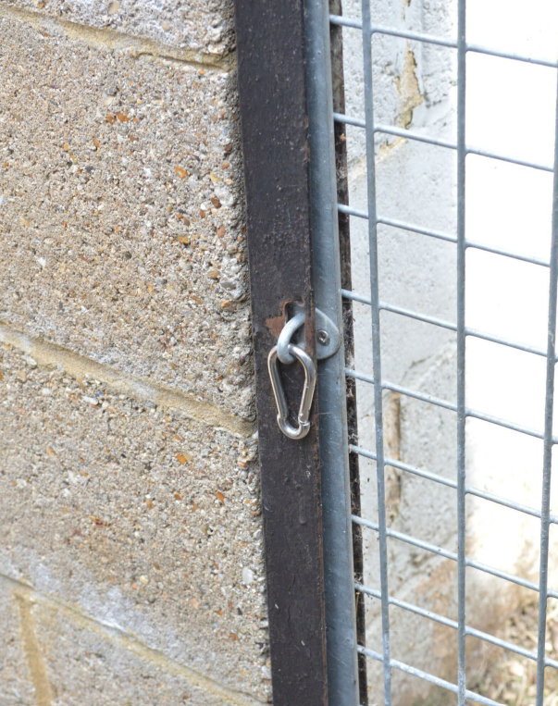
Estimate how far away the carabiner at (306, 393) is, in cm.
168.1
